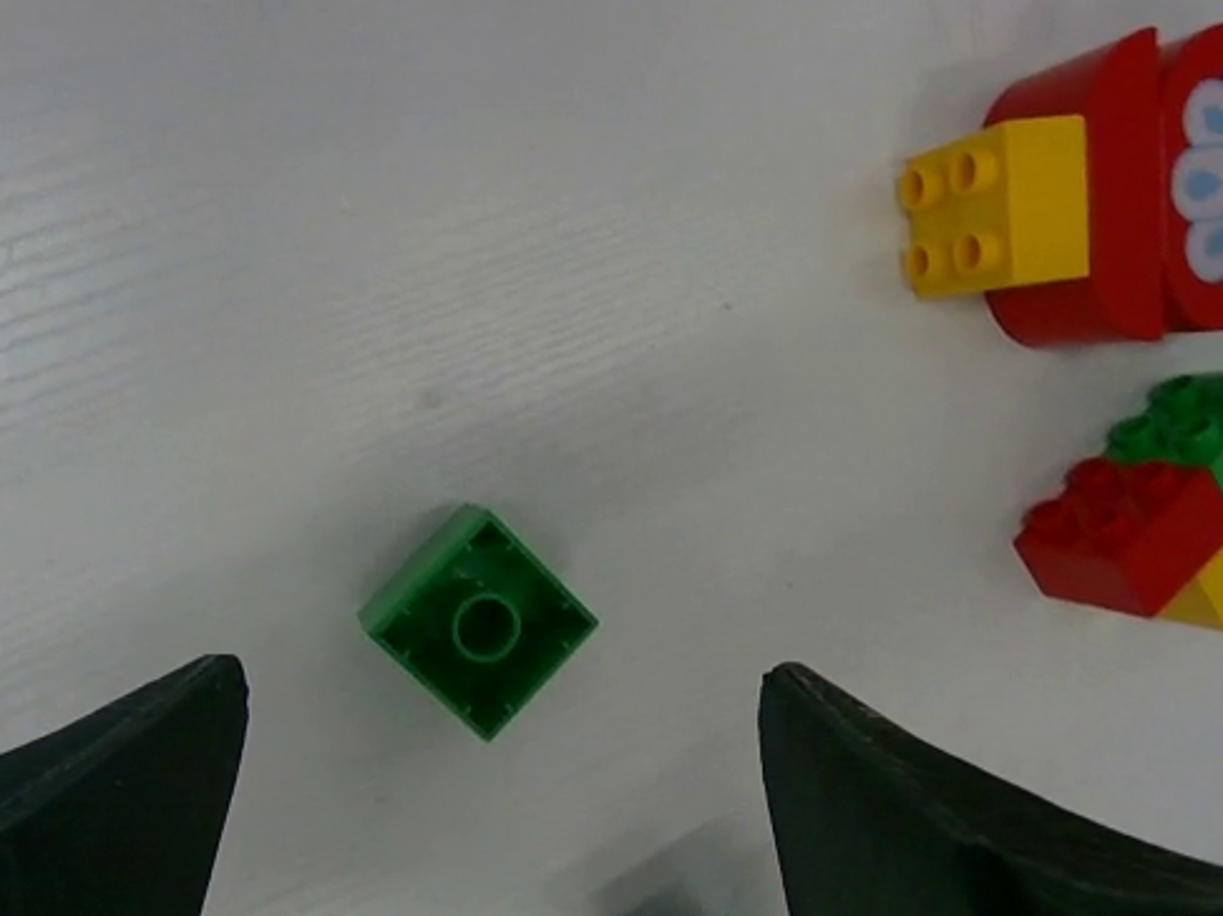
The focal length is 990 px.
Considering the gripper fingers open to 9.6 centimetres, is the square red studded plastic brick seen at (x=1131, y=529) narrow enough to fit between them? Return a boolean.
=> True
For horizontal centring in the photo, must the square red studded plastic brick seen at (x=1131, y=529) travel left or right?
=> Left
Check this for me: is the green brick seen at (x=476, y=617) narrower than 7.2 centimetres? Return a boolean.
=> True
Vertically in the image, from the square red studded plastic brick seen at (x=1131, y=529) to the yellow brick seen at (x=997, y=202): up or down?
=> Up
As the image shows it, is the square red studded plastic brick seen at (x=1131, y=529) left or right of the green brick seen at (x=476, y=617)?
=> Right
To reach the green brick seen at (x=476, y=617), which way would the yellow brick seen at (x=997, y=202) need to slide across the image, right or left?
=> Left
